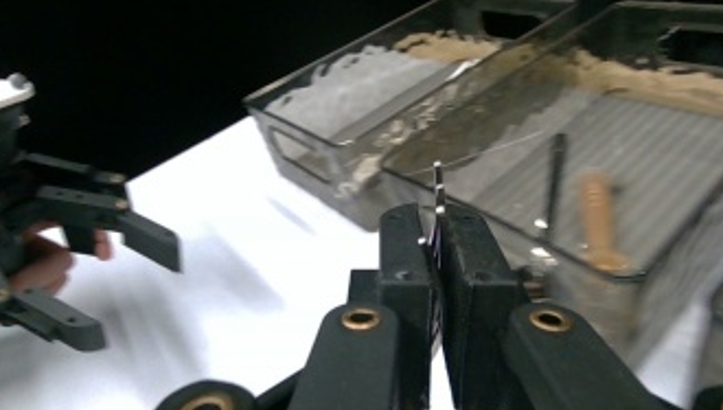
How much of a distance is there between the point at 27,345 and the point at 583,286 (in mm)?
385

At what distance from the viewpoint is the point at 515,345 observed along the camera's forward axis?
65 mm

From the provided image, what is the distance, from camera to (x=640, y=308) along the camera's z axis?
18.7cm

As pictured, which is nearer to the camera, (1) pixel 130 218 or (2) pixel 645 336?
(2) pixel 645 336

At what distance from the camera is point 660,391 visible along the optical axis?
209 mm

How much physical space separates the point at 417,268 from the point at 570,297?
5.90 inches

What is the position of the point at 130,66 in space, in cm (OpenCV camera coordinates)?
(-46.3, -27.7, 97.0)

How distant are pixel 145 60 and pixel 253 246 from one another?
770 millimetres

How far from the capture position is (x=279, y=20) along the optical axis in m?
1.10

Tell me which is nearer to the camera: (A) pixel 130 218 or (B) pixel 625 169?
(A) pixel 130 218

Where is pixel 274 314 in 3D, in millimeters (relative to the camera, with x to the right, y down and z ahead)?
(-56, 72, 314)

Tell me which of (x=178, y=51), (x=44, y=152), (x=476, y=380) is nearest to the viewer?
(x=476, y=380)

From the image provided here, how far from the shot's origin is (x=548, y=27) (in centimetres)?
37.8

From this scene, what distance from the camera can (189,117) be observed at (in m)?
1.07

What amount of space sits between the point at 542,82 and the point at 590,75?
67mm

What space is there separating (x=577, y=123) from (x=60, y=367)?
1.396ft

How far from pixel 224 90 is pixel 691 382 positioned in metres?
1.06

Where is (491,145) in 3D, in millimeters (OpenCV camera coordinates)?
(93, -42, 336)

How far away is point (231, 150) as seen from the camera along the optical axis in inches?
20.60

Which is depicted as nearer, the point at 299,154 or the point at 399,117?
the point at 399,117

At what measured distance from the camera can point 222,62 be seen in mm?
1066

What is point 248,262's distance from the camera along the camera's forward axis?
1.196ft

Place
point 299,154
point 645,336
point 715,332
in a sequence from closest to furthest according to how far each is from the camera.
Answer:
point 715,332 < point 645,336 < point 299,154
